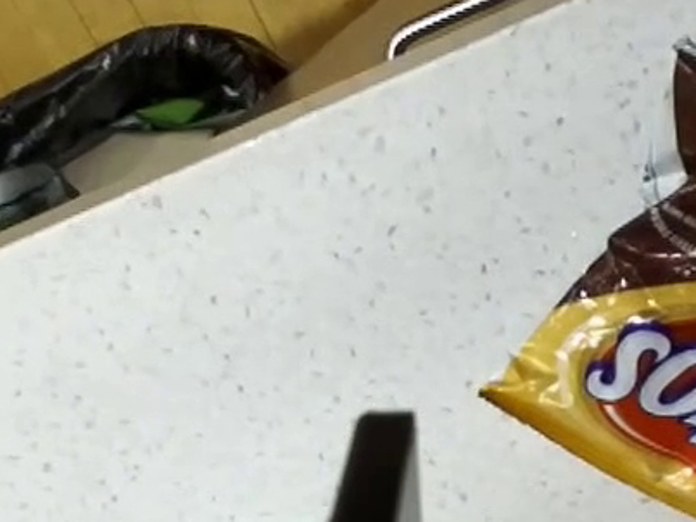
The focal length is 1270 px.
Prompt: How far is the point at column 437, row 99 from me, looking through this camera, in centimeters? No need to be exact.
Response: 36 cm

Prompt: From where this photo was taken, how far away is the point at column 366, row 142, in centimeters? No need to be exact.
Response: 37 cm

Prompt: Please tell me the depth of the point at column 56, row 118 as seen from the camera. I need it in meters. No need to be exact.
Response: 0.95 m

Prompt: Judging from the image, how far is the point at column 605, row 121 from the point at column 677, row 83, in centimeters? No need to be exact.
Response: 5 cm

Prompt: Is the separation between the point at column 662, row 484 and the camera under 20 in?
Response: yes

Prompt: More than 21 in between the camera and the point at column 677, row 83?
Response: no

